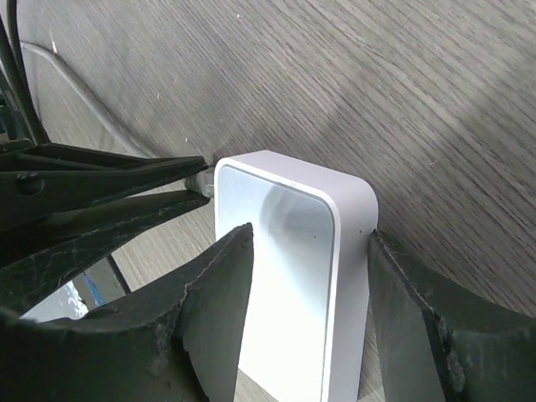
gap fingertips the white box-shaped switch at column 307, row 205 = 1.6 centimetres.
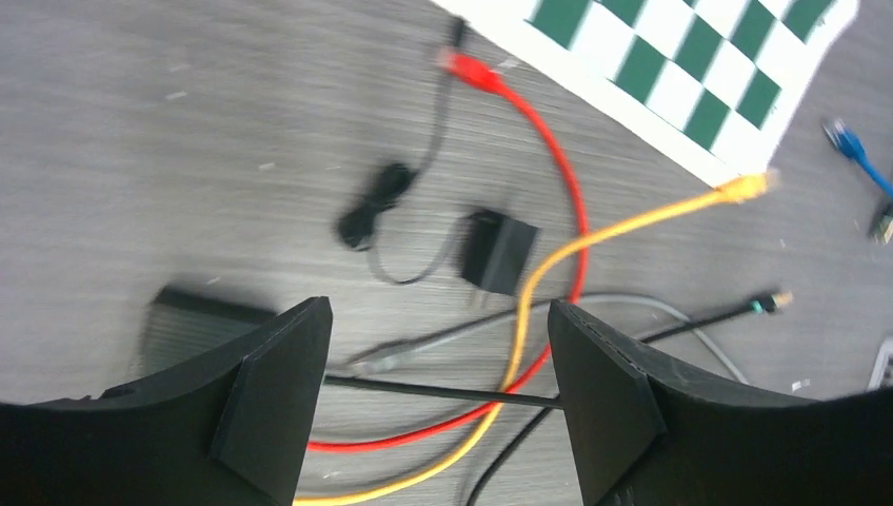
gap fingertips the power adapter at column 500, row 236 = 14.3 centimetres.
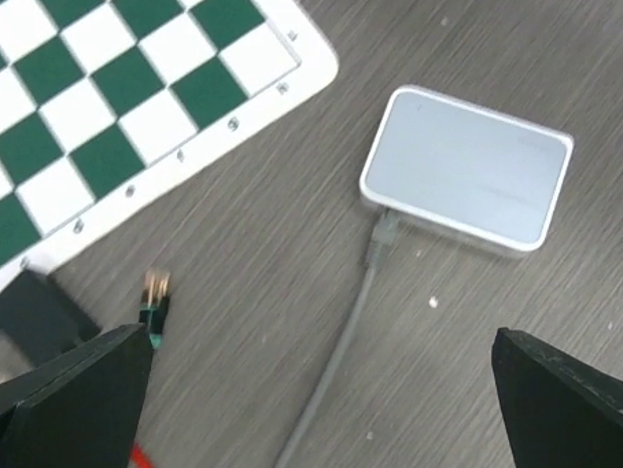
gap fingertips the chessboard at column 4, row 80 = 32.6 centimetres.
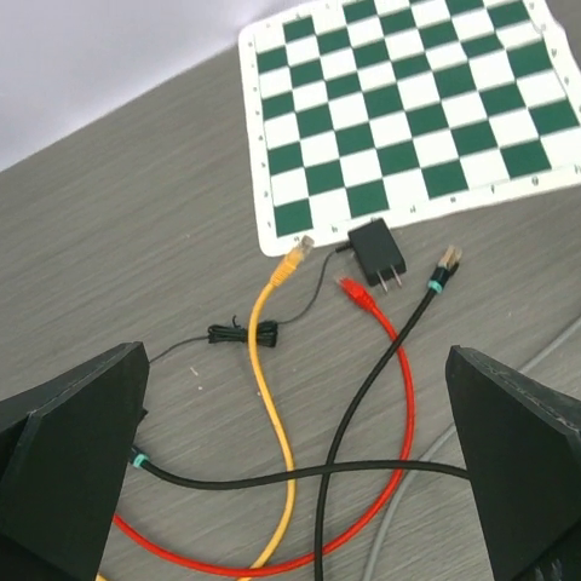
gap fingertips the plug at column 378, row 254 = 30.9 centimetres.
